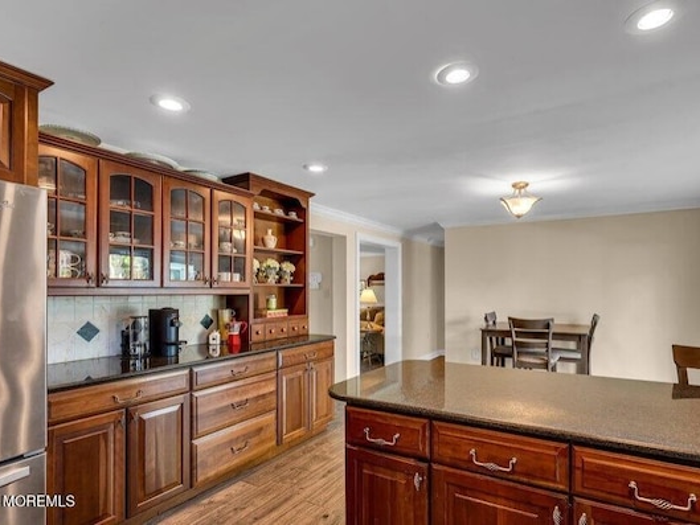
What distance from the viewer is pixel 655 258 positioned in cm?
472

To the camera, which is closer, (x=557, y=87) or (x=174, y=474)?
(x=557, y=87)

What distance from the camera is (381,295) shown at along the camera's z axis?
9.42 m

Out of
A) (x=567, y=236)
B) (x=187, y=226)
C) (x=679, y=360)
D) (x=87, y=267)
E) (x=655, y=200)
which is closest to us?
(x=679, y=360)

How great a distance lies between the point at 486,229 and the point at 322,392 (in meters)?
3.48

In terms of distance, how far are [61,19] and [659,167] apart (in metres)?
3.91

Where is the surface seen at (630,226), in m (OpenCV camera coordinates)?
(3.48, -0.44, 4.87)

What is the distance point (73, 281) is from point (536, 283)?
5.11 metres

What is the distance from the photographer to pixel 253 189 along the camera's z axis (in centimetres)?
349

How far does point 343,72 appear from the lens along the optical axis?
1818 mm

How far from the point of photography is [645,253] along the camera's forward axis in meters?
4.78

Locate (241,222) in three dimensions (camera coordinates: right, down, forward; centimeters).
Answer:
(-89, -33, 345)

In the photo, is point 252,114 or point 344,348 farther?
point 344,348

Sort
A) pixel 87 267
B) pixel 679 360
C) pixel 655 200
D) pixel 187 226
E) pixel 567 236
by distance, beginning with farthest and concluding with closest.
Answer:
pixel 567 236, pixel 655 200, pixel 187 226, pixel 87 267, pixel 679 360

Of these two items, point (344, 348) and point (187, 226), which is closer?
point (187, 226)

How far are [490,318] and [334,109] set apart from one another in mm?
3682

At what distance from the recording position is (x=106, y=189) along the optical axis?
8.41 feet

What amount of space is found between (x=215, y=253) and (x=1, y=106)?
1.58m

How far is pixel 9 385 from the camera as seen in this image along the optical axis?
170 cm

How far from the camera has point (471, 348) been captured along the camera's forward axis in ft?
19.5

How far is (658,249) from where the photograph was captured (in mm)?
4700

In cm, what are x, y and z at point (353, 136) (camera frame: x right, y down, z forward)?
(3, -80, 261)

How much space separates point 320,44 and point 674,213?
16.3ft
